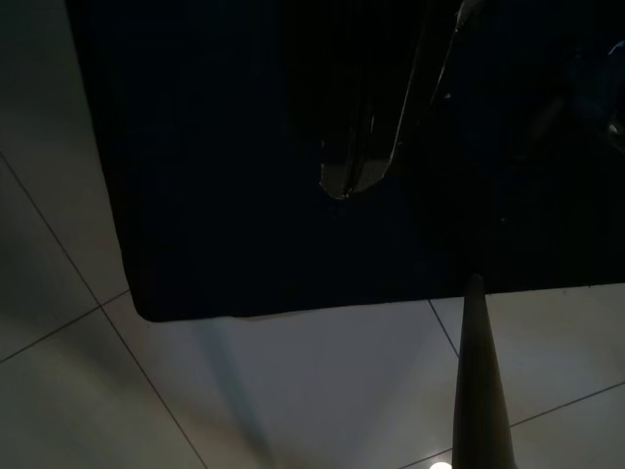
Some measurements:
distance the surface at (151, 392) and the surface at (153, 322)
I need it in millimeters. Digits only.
163
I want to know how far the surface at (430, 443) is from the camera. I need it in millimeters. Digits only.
788
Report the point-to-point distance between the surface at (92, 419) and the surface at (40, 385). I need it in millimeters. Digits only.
142
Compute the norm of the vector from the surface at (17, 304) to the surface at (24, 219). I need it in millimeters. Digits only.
193
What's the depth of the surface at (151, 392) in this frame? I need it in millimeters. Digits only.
846
